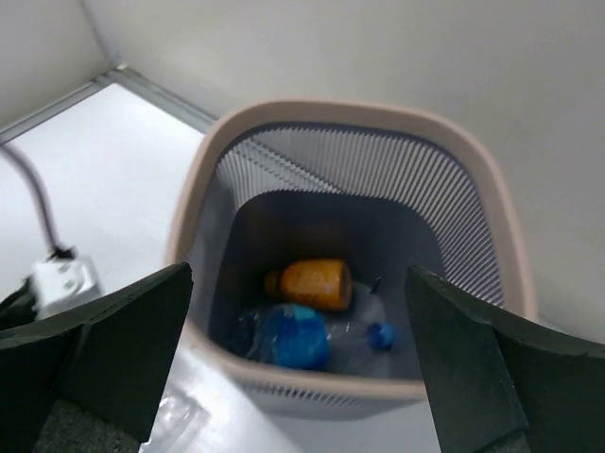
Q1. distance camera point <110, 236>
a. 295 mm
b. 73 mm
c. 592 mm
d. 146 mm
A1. c

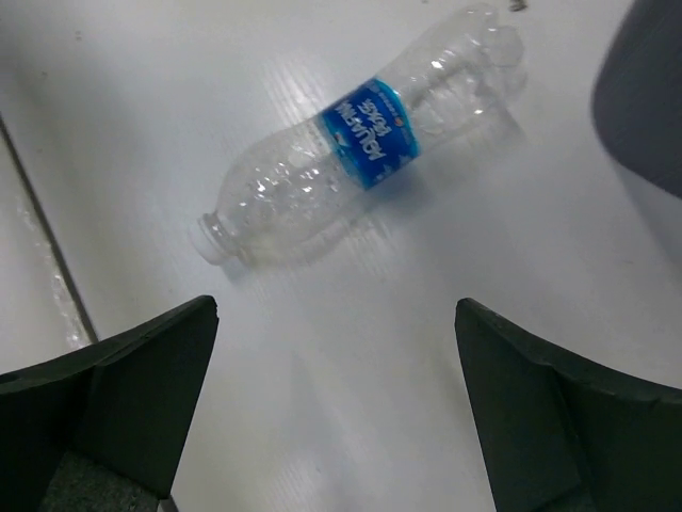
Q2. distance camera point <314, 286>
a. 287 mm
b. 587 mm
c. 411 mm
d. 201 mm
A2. a

